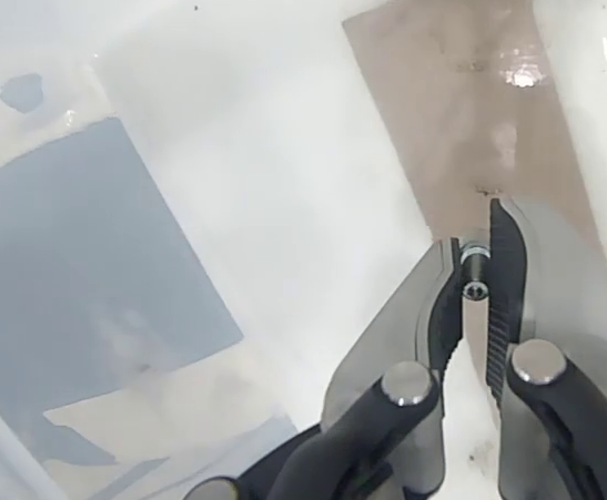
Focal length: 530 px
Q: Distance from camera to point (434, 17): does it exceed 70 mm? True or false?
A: true
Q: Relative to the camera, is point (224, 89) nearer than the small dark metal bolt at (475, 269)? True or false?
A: false
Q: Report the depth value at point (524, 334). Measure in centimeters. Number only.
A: 8.9
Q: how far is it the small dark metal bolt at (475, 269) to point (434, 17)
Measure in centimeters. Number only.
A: 9.4
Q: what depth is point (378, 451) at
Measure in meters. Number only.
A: 0.079
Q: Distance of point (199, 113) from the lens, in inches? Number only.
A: 8.2
